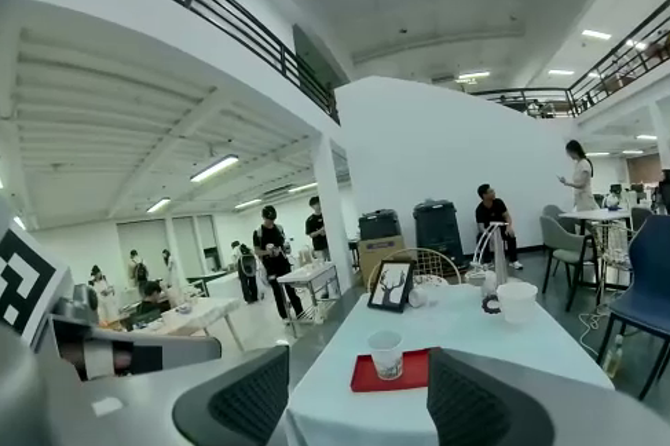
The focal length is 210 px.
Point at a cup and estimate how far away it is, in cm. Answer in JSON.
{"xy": [388, 355], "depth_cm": 37.3}
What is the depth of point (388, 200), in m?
3.38
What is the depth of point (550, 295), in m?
1.60
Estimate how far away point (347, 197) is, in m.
4.69
